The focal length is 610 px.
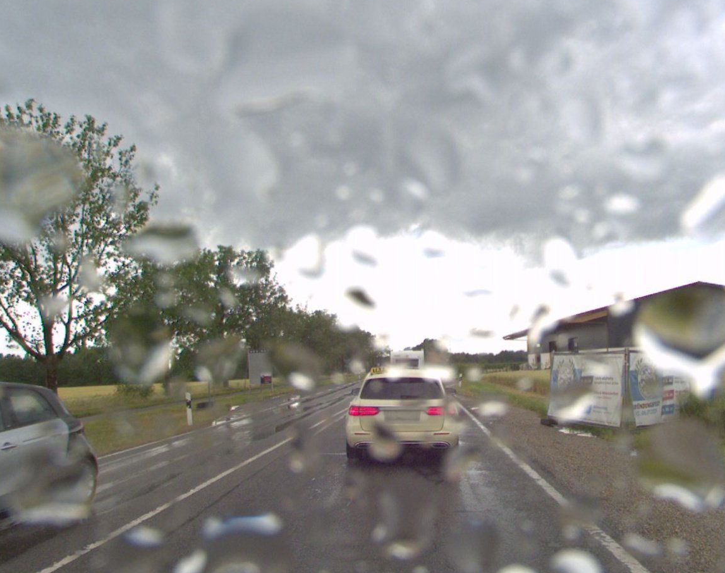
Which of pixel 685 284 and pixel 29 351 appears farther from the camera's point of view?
pixel 685 284

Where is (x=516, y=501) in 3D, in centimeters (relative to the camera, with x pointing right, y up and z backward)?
(171, -235, -644)

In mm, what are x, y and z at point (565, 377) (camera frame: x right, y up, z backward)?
(5428, -2407, -15802)

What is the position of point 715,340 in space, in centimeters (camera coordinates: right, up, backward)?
(4345, -654, -7218)

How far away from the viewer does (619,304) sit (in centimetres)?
7375

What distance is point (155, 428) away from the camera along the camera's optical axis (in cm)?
1930

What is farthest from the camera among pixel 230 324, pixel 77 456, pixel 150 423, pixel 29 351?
pixel 230 324

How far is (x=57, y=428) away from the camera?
273 inches

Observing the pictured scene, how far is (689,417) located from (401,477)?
950 cm

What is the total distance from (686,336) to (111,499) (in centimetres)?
7805

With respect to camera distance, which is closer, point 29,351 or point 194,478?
point 194,478

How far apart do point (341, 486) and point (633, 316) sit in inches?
2912

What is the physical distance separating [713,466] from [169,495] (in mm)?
7483

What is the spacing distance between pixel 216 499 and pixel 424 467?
10.4 feet

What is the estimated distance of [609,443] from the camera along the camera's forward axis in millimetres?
11940

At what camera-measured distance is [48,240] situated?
28503 millimetres

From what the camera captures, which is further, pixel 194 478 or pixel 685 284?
pixel 685 284

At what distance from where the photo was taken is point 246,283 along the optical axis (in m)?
59.0

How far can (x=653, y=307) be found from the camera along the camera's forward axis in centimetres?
7321

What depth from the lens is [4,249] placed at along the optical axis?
25832 mm

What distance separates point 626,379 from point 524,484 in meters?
7.13

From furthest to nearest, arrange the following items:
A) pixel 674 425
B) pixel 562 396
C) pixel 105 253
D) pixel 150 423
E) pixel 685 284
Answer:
pixel 685 284
pixel 105 253
pixel 150 423
pixel 562 396
pixel 674 425

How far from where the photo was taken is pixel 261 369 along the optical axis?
46229 mm
